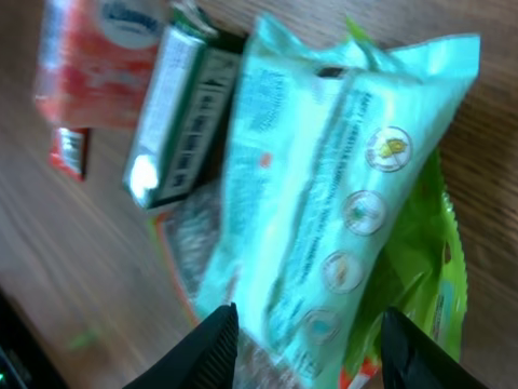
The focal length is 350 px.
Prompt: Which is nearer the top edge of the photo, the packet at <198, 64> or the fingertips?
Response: the packet at <198, 64>

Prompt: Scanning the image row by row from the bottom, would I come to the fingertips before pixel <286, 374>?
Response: no

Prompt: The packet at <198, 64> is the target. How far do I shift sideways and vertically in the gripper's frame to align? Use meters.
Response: left by 0.048 meters / up by 0.059 meters

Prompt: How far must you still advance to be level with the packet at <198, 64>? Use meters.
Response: 0.086 meters

